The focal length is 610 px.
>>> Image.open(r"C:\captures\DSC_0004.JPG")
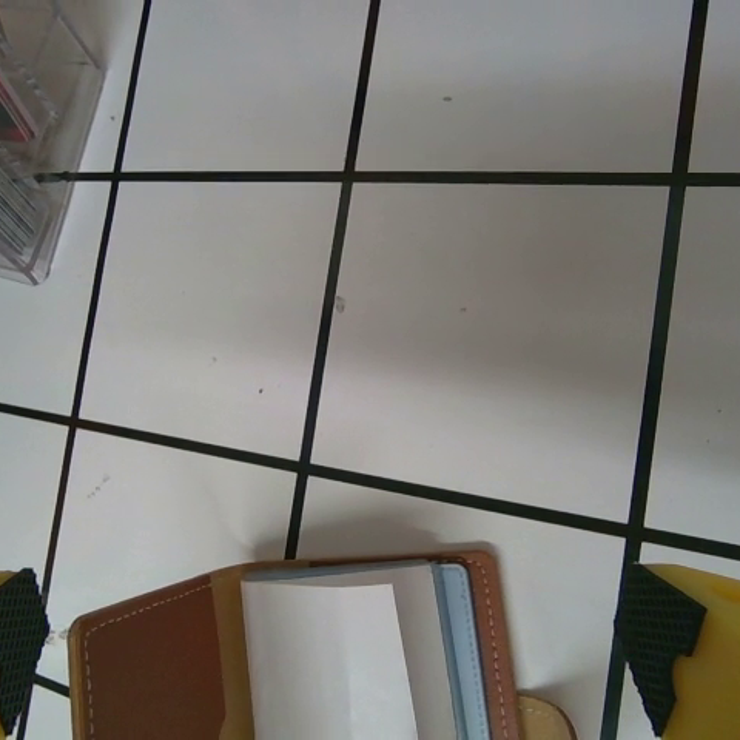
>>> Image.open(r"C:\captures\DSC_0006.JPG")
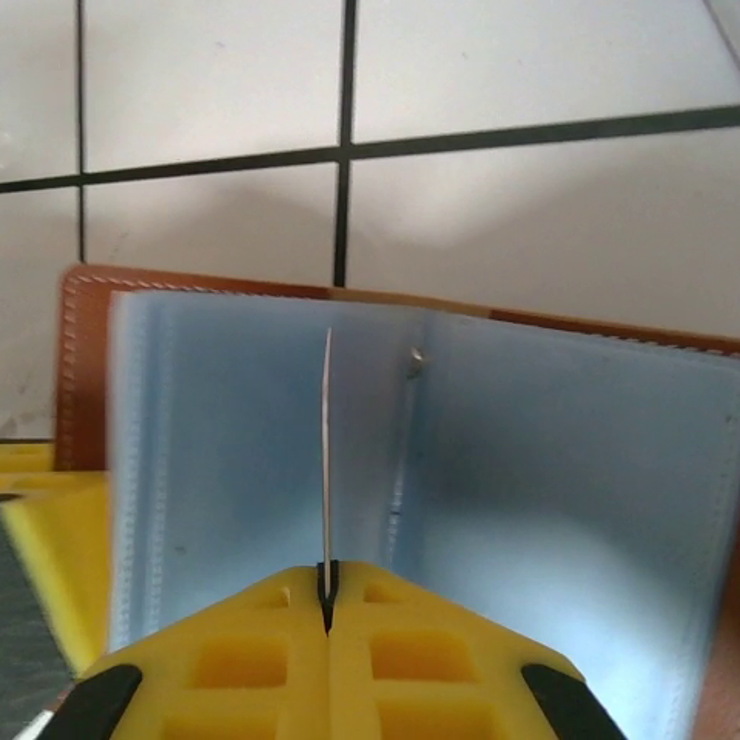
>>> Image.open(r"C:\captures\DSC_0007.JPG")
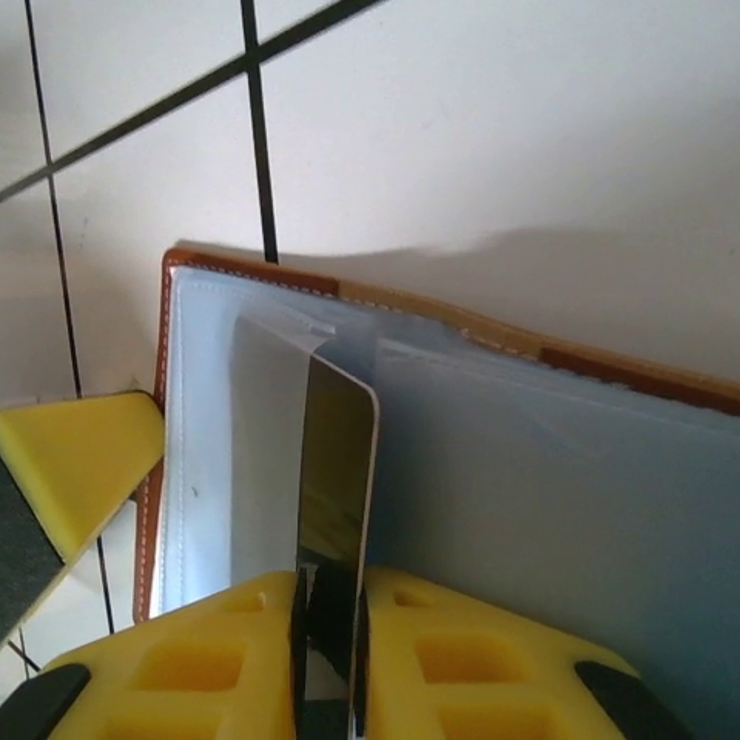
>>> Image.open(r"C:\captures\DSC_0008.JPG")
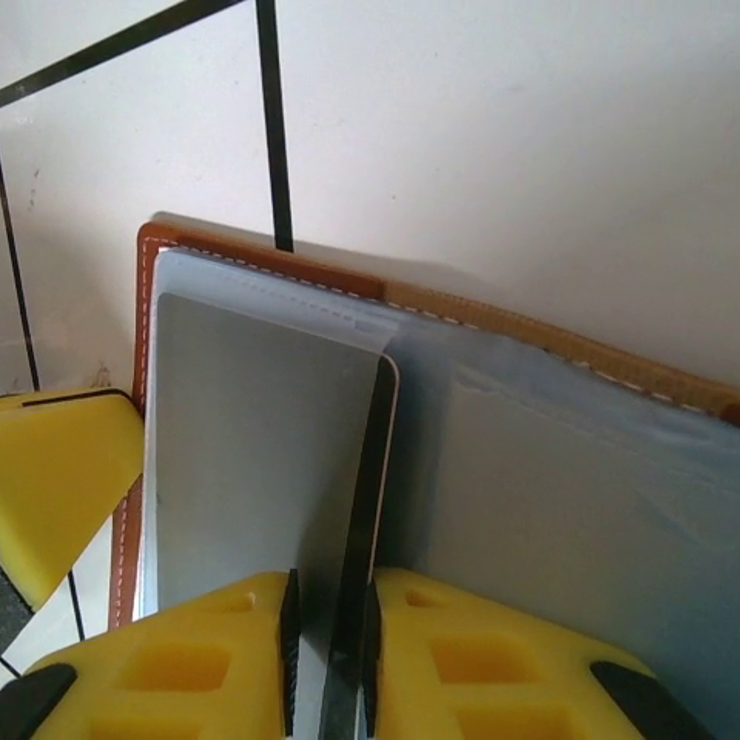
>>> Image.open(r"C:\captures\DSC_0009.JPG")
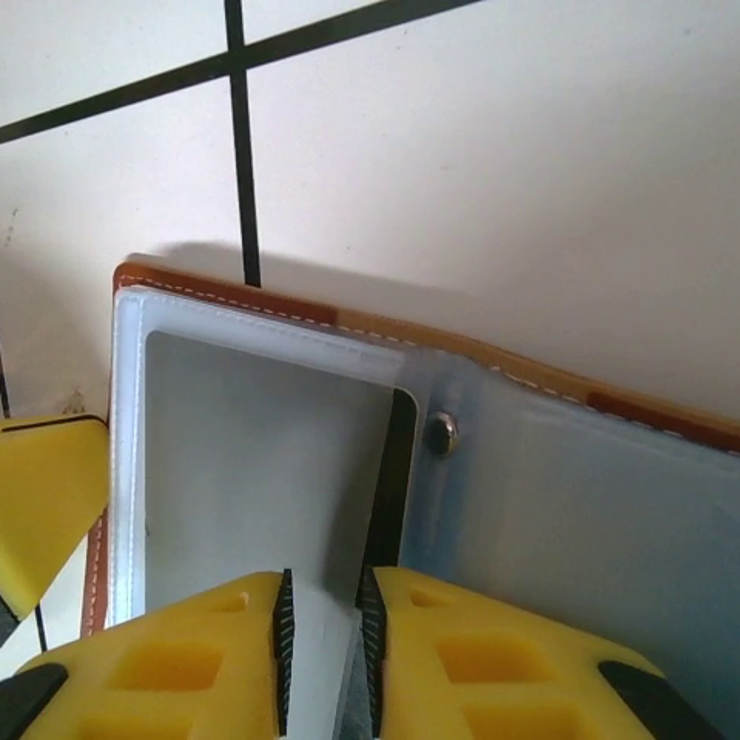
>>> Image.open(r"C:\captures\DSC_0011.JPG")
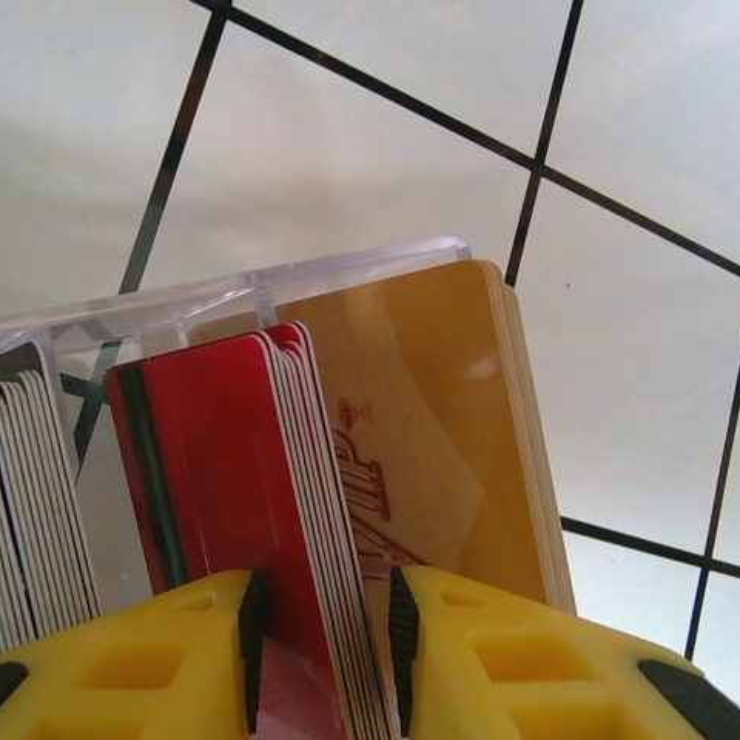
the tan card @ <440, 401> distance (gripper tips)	1.4 inches
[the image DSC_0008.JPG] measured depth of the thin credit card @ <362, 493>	3.5 inches
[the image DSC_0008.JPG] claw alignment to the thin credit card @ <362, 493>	Right: 0.2 inches / up: 0.7 inches
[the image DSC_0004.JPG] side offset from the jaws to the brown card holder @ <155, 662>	Left: 1.8 inches
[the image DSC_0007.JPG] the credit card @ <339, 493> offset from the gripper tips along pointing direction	0.2 inches
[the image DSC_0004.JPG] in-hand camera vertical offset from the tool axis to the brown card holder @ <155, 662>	Down: 2.6 inches
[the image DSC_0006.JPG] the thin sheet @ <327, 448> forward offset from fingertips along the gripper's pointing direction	1.2 inches
